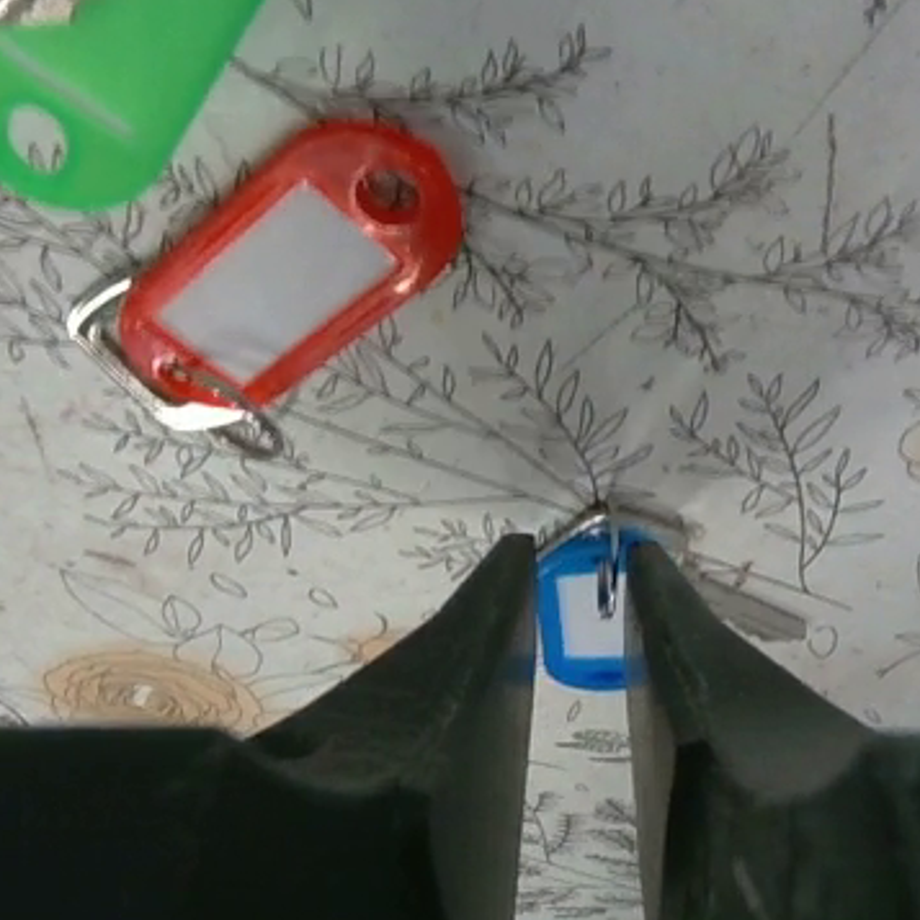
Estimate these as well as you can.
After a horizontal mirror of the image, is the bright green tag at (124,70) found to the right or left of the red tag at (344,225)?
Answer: Right
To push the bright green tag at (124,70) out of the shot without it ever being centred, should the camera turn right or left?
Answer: Right
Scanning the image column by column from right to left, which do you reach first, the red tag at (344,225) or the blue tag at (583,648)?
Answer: The blue tag
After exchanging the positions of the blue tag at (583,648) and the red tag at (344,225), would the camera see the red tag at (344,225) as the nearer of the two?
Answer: No
